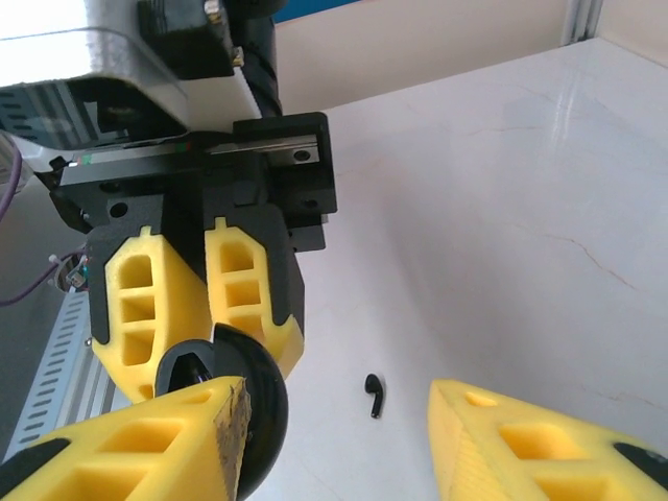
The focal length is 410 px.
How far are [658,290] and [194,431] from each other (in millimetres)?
403

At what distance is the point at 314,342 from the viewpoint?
369 millimetres

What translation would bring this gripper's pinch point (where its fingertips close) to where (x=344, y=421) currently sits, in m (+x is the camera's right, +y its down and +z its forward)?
(0.009, 0.098, 0.220)

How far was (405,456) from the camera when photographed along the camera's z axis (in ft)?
0.943

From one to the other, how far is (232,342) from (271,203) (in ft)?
0.182

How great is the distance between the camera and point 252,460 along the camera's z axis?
0.095m

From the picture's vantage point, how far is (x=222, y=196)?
0.447 ft

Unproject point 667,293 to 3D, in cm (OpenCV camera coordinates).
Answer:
(27.9, 3.7, 33.5)

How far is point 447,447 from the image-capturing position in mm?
79

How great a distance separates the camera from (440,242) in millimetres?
425

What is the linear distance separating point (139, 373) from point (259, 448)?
0.178 ft

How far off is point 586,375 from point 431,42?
61.3 cm

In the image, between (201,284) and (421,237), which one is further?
(421,237)

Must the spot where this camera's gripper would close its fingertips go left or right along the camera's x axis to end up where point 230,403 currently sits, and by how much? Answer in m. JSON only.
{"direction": "left", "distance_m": 0.021}

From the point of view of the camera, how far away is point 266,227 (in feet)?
0.435

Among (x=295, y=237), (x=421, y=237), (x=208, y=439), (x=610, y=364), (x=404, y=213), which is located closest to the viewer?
(x=208, y=439)

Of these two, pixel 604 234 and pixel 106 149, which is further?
pixel 604 234

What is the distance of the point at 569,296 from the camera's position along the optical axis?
1.153 feet

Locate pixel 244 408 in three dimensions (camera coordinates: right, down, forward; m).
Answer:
(-0.019, 0.036, 0.092)

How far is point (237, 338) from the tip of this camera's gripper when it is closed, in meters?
0.035

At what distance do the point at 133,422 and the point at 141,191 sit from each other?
97mm

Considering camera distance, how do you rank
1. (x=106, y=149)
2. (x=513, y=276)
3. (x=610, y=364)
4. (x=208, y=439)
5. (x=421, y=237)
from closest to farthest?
(x=208, y=439) < (x=106, y=149) < (x=610, y=364) < (x=513, y=276) < (x=421, y=237)

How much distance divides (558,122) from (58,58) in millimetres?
589

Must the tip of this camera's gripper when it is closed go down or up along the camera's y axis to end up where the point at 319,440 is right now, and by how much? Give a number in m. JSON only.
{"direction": "down", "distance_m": 0.111}

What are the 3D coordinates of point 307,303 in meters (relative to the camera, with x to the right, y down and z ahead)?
(-0.023, 0.053, 0.403)

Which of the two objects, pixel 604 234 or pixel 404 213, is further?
pixel 404 213

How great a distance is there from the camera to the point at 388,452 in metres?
0.292
